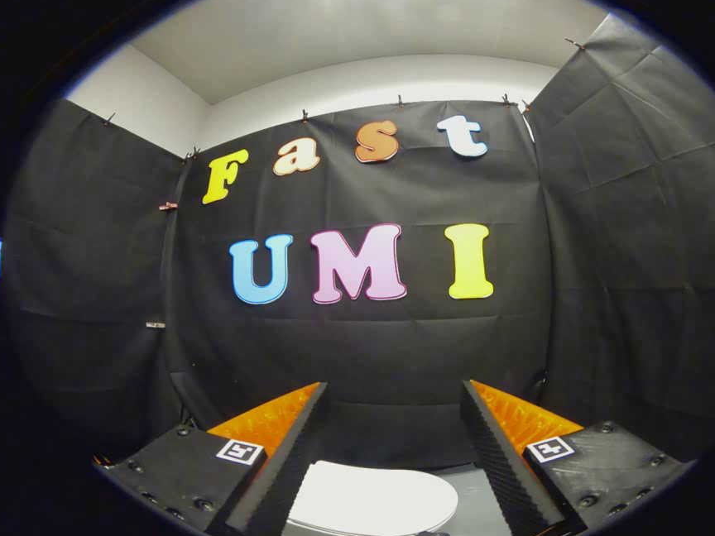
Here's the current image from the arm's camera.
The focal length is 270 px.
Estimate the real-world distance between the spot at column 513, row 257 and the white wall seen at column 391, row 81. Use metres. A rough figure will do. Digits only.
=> 1.42
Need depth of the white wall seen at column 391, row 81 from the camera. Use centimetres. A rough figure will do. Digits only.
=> 130
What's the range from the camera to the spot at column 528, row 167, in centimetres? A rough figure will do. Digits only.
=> 94
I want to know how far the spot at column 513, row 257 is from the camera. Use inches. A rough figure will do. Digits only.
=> 35
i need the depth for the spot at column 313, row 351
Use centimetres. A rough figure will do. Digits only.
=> 102
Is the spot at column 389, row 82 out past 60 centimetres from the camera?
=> Yes
